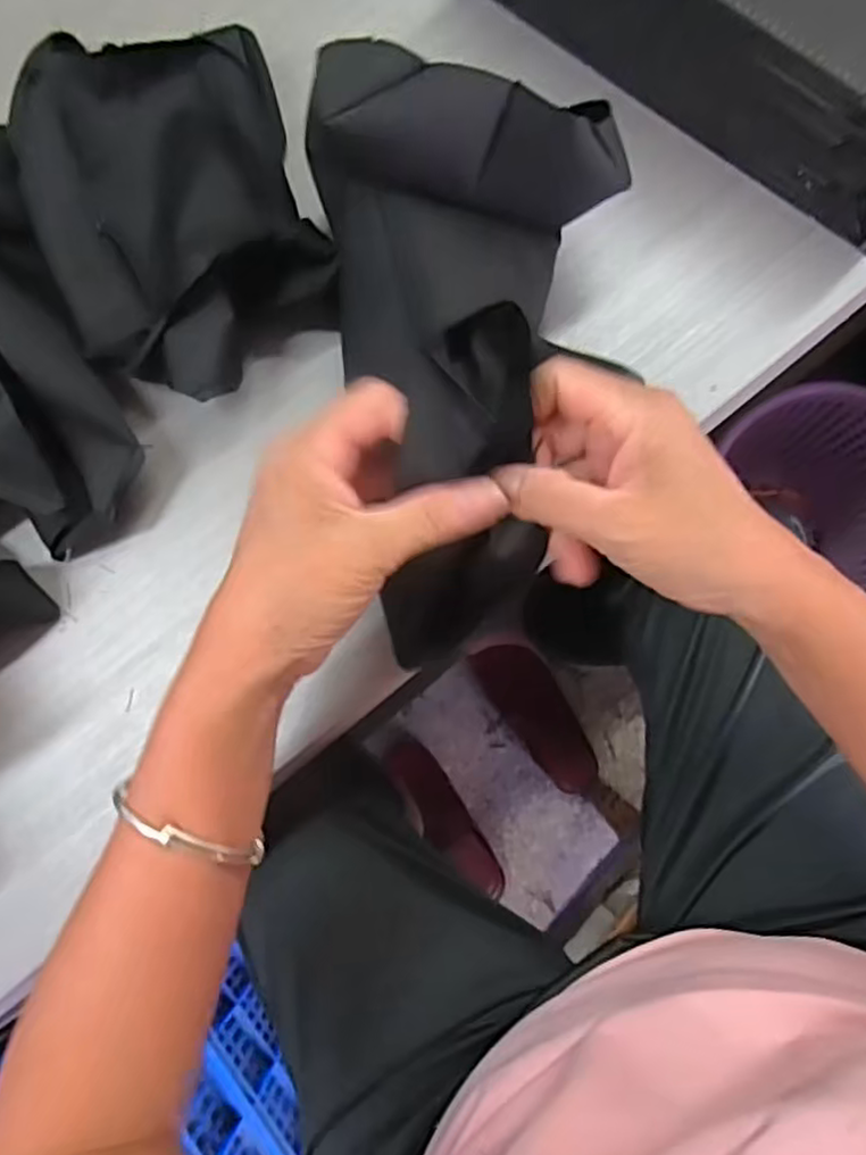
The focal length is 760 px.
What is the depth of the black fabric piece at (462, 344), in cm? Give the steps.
Opposite edges: (339, 40), (442, 656)
True size: about 27.5 cm
Size in the image = sqrt((442 - 339)^2 + (656 - 40)^2) = 625 px
Distance from the camera = focal length * true size / size in the image = 760 * 27.5 / 625 = 33.4 cm
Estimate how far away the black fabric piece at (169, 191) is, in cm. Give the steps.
Opposite edges: (66, 34), (199, 400)
True size: about 20.7 cm
Size in the image = sqrt((199 - 66)^2 + (400 - 34)^2) = 389 px
Distance from the camera = focal length * true size / size in the image = 760 * 20.7 / 389 = 40.4 cm
